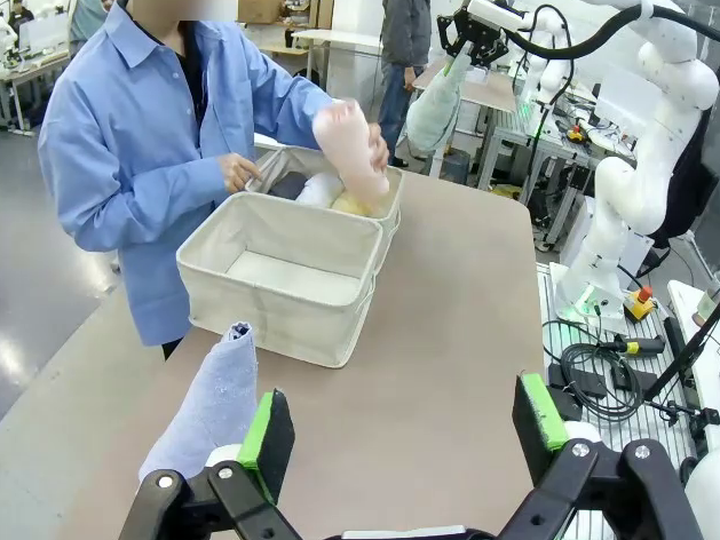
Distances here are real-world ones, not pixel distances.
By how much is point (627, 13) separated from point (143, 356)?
190.6 cm

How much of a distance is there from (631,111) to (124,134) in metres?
2.47

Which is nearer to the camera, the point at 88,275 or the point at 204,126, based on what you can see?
the point at 204,126

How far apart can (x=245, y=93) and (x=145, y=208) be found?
12.69 inches

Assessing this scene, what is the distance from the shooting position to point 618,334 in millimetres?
931

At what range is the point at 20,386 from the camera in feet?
4.39

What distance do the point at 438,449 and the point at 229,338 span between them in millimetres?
334

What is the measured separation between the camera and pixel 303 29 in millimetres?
3629

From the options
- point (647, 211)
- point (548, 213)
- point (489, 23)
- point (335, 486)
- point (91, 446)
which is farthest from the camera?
point (548, 213)

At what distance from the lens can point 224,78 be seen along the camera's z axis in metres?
0.70

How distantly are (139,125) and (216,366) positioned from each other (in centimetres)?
43.6

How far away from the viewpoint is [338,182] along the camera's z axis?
0.90 m

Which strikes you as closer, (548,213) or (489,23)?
(489,23)

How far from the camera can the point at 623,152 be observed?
6.342 feet

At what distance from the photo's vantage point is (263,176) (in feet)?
2.72

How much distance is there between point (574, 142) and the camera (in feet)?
7.13

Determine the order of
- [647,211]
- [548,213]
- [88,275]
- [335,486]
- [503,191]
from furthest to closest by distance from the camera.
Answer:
[503,191], [548,213], [88,275], [647,211], [335,486]

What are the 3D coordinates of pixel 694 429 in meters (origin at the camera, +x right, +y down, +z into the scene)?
(0.804, 0.380, 0.706)

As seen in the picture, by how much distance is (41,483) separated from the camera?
1038 millimetres

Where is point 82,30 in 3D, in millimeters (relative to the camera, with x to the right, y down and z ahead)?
(-2391, -2085, 2568)

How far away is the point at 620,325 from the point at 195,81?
1157mm

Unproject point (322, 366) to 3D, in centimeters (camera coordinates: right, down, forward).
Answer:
(-5.8, 14.9, 62.7)

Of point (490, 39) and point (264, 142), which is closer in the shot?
point (490, 39)
